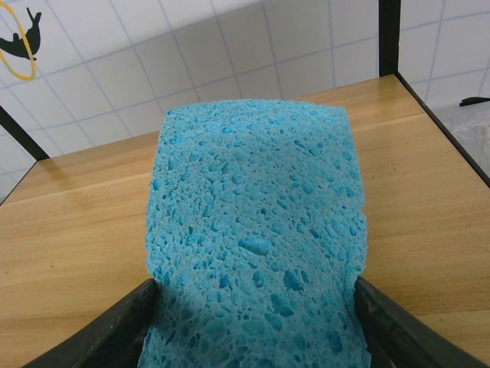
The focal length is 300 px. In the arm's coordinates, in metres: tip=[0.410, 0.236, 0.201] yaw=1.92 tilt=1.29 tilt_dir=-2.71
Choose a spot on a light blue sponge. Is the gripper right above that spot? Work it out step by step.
Light blue sponge: pixel (256, 238)
Where the gripper would land: (254, 294)
Offset right in the image ≈ 0.007 m
Offset up in the image ≈ 0.006 m
Image right, in the arm's axes = (cos(yaw), sin(yaw)) = (cos(1.92), sin(1.92)) = (-0.342, 0.940)
Image up, in the arm's axes = (-sin(yaw), cos(yaw)) = (-0.940, -0.342)
Move = offset right * image right + offset up * image up = 0.007 * (-0.342, 0.940) + 0.006 * (-0.940, -0.342) = (-0.008, 0.005) m
Goal = tip + move = (0.410, 0.236) + (-0.008, 0.005) = (0.402, 0.241) m
Distance to move = sqrt((-0.008)^2 + 0.005^2) = 0.009 m
Lined up (within 0.02 m)? 0.009 < 0.02, so yes
